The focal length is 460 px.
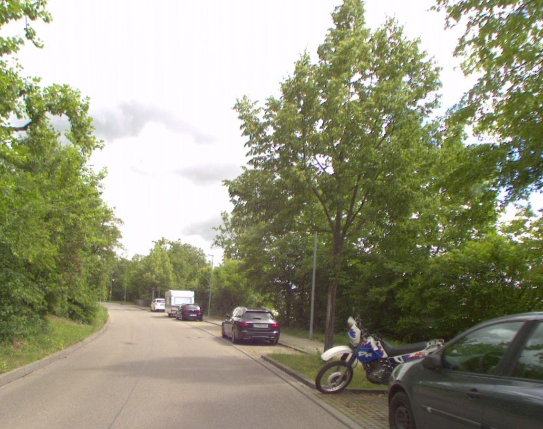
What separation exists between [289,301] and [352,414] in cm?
2055

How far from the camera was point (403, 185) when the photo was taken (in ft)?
33.4

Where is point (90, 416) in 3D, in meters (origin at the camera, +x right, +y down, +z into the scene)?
(-2.55, 2.76, 5.81)

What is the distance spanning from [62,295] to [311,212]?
8208mm

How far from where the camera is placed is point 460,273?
15.1 meters

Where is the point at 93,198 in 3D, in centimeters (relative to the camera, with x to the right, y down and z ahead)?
(-422, -39, 1062)

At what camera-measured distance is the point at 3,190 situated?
26.7 ft

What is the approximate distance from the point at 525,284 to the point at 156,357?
10.7 metres

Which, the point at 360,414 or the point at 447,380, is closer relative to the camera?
the point at 447,380

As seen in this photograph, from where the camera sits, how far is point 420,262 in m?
16.9

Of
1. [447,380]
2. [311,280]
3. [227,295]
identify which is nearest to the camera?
[447,380]

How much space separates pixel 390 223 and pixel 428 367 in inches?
247

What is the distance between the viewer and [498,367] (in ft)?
11.8

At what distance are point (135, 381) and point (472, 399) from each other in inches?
274

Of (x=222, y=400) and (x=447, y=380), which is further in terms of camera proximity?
(x=222, y=400)

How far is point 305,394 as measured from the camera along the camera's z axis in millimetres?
7634

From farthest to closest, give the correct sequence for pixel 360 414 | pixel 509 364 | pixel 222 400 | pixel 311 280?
pixel 311 280, pixel 222 400, pixel 360 414, pixel 509 364

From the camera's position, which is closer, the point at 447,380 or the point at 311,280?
the point at 447,380

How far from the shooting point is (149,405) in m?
6.47

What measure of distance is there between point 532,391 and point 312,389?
5101 mm

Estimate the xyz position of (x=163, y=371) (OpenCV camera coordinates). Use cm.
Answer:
(-253, 358, 1008)

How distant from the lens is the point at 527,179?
8370 millimetres

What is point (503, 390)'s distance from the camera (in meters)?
3.42
